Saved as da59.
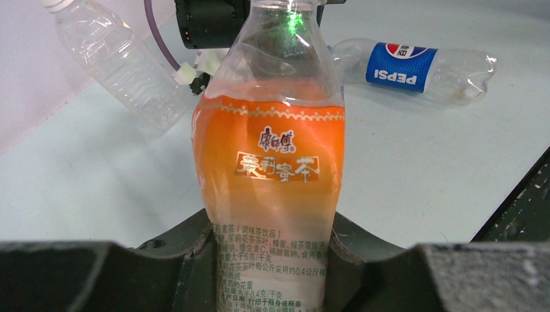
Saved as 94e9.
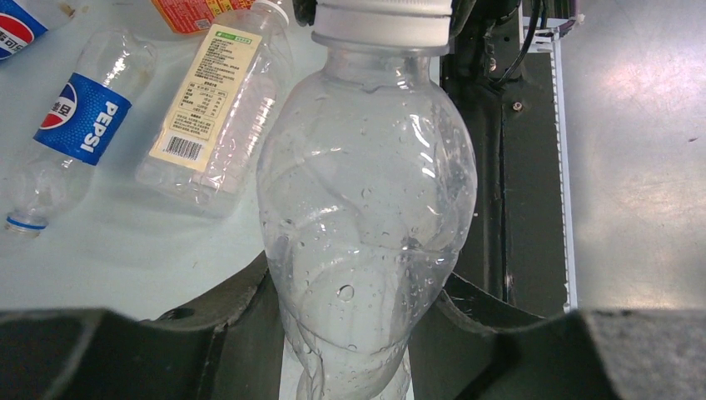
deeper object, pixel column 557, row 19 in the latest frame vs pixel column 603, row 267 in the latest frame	pixel column 557, row 19 in the latest frame
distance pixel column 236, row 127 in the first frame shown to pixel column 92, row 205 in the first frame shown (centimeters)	48.1
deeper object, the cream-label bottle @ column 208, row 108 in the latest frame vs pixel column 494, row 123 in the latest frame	pixel column 494, row 123 in the latest frame
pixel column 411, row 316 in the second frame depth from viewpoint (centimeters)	8.7
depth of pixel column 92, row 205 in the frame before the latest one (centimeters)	45.5
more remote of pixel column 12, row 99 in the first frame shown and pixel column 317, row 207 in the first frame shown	pixel column 12, row 99 in the first frame shown
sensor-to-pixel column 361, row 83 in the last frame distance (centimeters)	7.9
